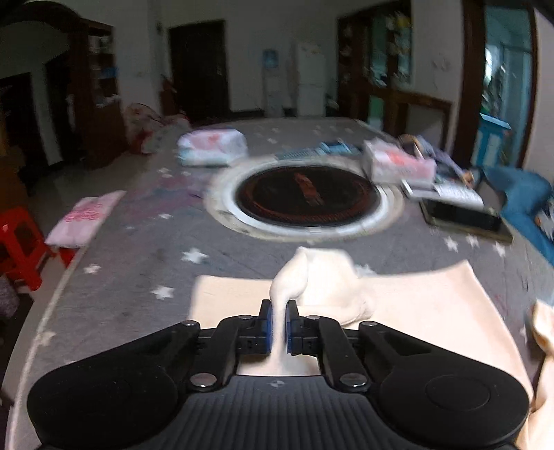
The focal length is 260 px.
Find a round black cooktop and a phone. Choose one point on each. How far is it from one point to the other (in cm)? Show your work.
Round black cooktop: pixel (298, 196), depth ≈ 38.7 cm
Phone: pixel (483, 224), depth ≈ 29.9 cm
Gap across the image ≈ 28.5 cm
Depth gap = 38.7 - 29.9 = 8.8 cm
Total distance = √(gap across the image² + depth gap²) = √(28.5² + 8.8²) = 29.8 cm
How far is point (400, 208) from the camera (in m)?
0.351
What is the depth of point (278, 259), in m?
0.268
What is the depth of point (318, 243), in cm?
28.9
